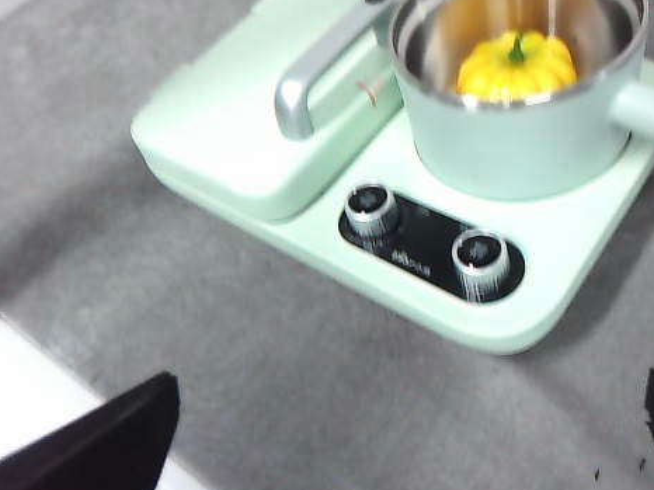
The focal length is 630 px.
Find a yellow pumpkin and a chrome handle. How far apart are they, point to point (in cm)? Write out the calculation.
Yellow pumpkin: pixel (510, 66), depth ≈ 41.7 cm
Chrome handle: pixel (366, 16), depth ≈ 44.5 cm
Offset in the image plane ≈ 10.5 cm
Depth offset = 44.5 - 41.7 = 2.8 cm
Total distance = sqrt(offset in the image plane^2 + depth offset^2) = sqrt(10.5^2 + 2.8^2) = 10.9 cm
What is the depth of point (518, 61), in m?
0.42
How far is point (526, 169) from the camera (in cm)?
39.0
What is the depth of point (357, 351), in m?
0.43
